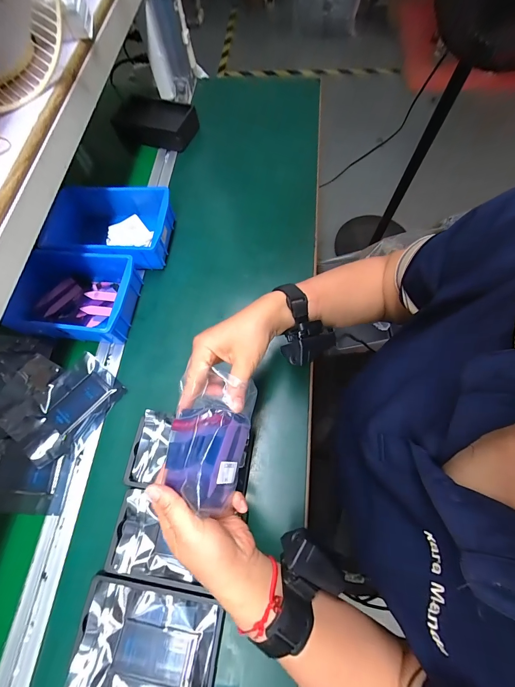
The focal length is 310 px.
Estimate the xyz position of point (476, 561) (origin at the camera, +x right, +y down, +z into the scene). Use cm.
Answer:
(11.9, 11.8, 16.7)

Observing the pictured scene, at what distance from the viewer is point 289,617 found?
0.27 m

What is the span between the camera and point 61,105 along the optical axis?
1.244 ft

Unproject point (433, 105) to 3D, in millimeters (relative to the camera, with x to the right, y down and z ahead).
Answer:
(982, -1327, 1715)

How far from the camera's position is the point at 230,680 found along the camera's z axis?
1.110 ft

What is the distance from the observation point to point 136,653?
1.115 ft

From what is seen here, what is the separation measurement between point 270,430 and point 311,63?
215.1cm

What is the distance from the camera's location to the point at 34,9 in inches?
13.30

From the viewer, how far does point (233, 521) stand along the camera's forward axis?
12.42 inches

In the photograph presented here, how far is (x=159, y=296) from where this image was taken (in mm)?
524

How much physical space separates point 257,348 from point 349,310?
0.459 ft

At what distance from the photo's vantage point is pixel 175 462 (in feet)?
0.96

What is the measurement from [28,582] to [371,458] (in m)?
0.45

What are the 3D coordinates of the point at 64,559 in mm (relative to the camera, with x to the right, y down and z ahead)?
(-247, 276, 394)

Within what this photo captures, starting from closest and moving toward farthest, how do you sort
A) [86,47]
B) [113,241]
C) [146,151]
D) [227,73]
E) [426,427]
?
1. [426,427]
2. [86,47]
3. [113,241]
4. [146,151]
5. [227,73]

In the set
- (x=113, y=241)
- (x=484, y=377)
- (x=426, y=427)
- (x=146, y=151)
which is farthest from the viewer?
(x=146, y=151)

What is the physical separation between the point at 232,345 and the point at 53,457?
303 millimetres

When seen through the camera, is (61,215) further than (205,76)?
No

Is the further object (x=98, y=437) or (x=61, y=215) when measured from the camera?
(x=61, y=215)

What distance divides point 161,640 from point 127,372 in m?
0.33

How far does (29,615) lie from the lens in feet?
1.21

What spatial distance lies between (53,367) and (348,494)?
1.467 feet

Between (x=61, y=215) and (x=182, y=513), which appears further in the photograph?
(x=61, y=215)
